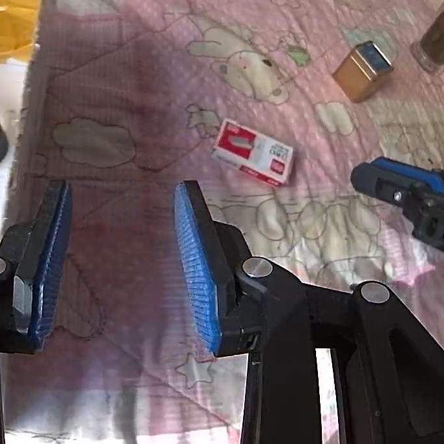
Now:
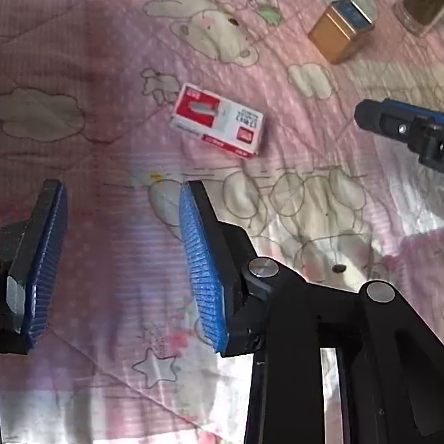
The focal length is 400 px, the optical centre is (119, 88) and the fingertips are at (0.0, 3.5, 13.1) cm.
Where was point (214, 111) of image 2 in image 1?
[251, 145]
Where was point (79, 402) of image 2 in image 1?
[127, 401]
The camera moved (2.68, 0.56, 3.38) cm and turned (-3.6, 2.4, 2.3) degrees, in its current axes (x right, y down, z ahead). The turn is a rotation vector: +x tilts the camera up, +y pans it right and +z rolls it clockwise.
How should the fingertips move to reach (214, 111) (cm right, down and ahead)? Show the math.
Same point in image 1: (251, 145)
Lens distortion: too large to triangulate
Depth ~ 29.5 cm
Right of the camera = (x - centre x) * depth / focal length = (214 - 119) * 29.5 / 400 = 7.0 cm
Down from the camera = (y - centre y) * depth / focal length = (111 - 88) * 29.5 / 400 = 1.7 cm
From the fingertips = (right, down, depth) - fingertips = (7.0, 1.7, 29.5) - (0.0, 3.5, 13.1) = (7.0, -1.8, 16.4) cm
Is that point where the fingertips would close? no
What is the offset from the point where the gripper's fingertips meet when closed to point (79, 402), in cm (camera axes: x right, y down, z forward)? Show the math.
Same point in image 1: (127, 401)
Lens distortion: too large to triangulate
Depth ~ 17.9 cm
Right of the camera ~ -2.3 cm
Down from the camera ~ 18.4 cm
From the fingertips = (right, down, depth) - fingertips = (-2.3, 18.4, 17.9) - (0.0, 3.5, 13.1) = (-2.3, 14.9, 4.8) cm
Is that point where the fingertips would close? no
